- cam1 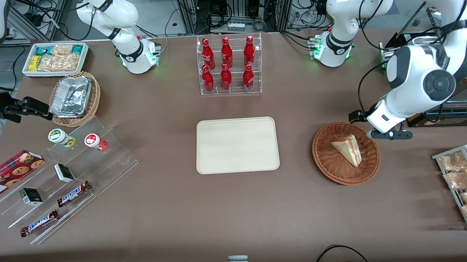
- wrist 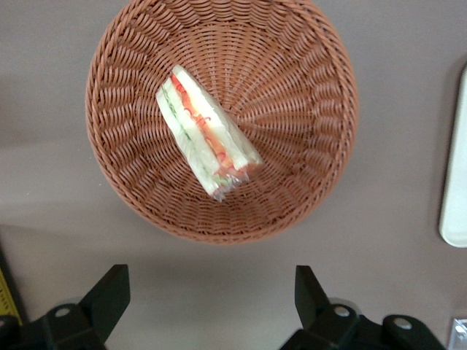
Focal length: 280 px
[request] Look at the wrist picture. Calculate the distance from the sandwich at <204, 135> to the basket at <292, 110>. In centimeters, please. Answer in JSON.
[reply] {"answer_cm": 13.0}
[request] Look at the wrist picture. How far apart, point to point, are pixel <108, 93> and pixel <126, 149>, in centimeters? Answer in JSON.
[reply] {"answer_cm": 6.8}
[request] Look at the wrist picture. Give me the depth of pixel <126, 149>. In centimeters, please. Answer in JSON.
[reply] {"answer_cm": 34.3}
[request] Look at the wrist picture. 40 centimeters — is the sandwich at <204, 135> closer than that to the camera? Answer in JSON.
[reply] {"answer": true}
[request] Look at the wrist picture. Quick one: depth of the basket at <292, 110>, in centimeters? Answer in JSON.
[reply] {"answer_cm": 34.1}
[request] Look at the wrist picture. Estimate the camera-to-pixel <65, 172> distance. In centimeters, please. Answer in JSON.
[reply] {"answer_cm": 38.1}
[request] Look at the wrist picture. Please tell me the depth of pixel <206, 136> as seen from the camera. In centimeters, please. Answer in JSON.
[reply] {"answer_cm": 26.4}
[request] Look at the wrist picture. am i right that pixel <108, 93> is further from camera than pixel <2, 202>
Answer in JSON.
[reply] {"answer": false}
